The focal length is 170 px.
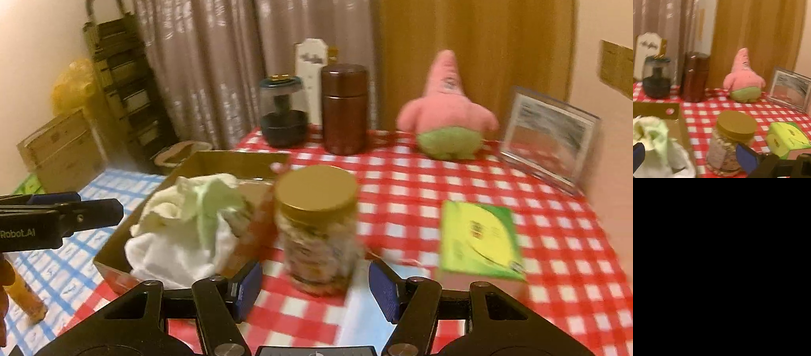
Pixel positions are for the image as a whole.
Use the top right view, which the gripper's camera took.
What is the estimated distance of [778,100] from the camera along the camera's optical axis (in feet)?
2.58

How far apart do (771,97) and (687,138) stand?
1.757ft

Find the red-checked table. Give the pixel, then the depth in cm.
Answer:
[762,115], 67.4 cm

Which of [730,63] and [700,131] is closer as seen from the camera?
[700,131]

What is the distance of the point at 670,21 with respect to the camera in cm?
138.9

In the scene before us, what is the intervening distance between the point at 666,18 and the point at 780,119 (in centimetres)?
128.5

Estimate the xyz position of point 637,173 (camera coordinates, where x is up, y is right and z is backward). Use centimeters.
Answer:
(-15.4, -14.7, -24.6)

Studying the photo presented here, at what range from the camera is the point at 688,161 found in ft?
0.95

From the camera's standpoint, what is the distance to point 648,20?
4.372 ft

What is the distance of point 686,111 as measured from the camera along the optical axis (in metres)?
0.59

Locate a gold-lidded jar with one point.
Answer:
[731,140]

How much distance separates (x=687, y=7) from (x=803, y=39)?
1.06m

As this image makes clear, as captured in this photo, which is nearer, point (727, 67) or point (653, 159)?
point (653, 159)

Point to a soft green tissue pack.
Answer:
[787, 140]

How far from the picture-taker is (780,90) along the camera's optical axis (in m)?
0.78

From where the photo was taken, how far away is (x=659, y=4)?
1334 millimetres

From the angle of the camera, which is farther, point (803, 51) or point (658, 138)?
point (803, 51)

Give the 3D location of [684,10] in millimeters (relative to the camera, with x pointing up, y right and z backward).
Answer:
(728, -320, -1401)

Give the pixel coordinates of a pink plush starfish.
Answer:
(742, 74)

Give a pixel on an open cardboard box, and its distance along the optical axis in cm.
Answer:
(641, 108), 47.3 cm

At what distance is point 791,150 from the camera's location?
0.37 meters

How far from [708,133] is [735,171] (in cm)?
17.4
